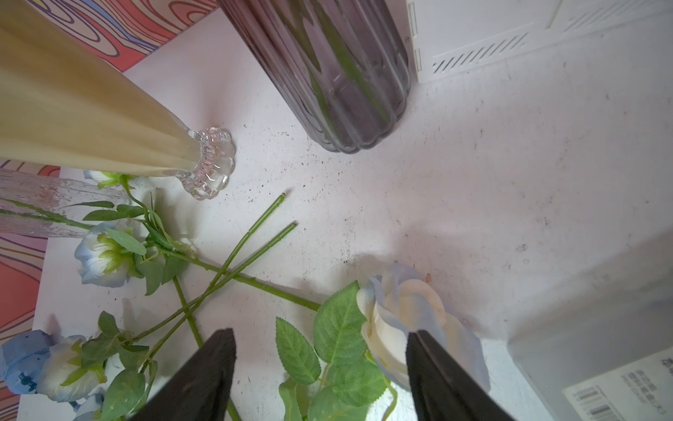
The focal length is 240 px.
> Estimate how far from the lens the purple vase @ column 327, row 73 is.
0.152 m.
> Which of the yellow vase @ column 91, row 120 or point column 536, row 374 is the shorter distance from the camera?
Point column 536, row 374.
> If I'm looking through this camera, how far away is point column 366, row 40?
0.147 m.
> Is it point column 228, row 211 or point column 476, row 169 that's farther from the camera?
Point column 228, row 211.
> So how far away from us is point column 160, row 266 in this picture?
0.333 m.
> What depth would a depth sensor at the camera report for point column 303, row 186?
0.252 m.
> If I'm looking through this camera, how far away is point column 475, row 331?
0.167 m.
